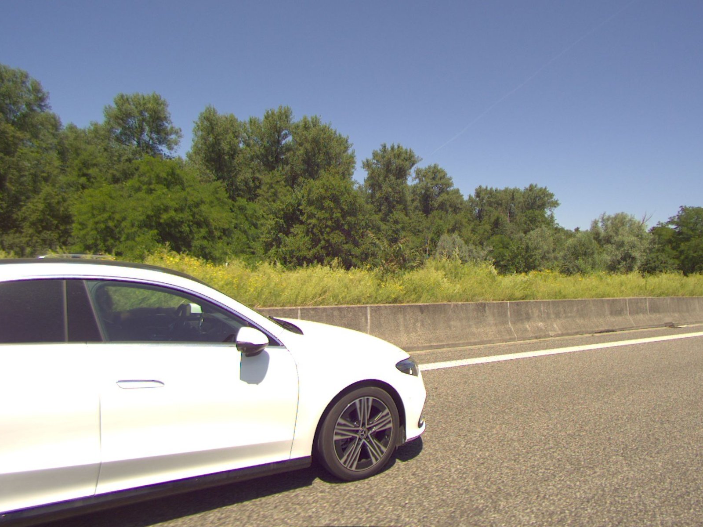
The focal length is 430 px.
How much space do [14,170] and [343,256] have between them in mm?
38888

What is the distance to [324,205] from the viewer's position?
38.2 meters

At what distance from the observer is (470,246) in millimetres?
75694

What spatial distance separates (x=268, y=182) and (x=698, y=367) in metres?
75.4

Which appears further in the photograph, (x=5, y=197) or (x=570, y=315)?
(x=5, y=197)

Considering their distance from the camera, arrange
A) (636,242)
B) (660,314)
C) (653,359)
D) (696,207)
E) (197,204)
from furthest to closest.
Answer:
(636,242), (696,207), (197,204), (660,314), (653,359)

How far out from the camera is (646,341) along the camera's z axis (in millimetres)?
9068

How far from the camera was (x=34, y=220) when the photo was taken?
47.4 meters

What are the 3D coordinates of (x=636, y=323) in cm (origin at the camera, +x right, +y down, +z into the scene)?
(798, 161, 1212)

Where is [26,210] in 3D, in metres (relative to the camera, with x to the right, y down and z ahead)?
(-34.89, -5.50, 46.38)

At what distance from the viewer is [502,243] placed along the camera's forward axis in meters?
64.9

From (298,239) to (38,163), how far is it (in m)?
37.8

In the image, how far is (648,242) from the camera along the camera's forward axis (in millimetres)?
77057

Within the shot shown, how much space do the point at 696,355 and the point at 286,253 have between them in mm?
32356

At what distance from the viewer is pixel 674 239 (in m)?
75.2

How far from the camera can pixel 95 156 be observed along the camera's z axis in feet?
215

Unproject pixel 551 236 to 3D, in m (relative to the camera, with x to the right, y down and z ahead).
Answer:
(36.42, -4.83, 78.86)

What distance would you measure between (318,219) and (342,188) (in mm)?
3191

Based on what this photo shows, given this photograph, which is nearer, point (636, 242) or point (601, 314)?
point (601, 314)

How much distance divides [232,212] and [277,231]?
47.1 feet

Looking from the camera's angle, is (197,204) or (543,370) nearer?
(543,370)

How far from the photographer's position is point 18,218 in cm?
4992

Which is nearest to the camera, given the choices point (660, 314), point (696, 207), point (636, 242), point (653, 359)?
point (653, 359)
